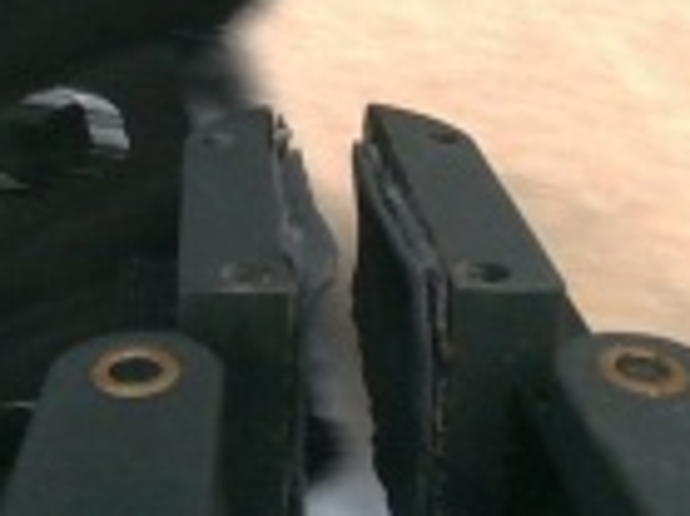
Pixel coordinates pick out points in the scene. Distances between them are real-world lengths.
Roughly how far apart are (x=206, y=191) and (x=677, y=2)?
76mm

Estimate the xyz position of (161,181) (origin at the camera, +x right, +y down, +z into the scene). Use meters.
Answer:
(-0.020, -0.008, 0.117)

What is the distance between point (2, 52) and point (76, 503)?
93 mm

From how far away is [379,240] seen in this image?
90mm

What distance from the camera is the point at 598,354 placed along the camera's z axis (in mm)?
75

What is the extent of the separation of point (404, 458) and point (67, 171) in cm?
5.6

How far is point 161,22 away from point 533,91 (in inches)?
1.99

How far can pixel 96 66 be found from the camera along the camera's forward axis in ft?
0.426

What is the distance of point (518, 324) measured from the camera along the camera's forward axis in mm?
77

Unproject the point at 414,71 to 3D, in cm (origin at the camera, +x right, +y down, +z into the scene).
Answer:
(0.7, -2.1, 12.0)

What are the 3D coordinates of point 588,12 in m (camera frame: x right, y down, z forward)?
(0.028, -0.029, 0.129)

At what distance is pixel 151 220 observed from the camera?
11.4 cm

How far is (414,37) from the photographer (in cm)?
12.3

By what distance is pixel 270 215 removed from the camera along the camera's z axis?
8.5 cm

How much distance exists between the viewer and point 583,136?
10.8 centimetres

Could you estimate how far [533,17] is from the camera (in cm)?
12.3
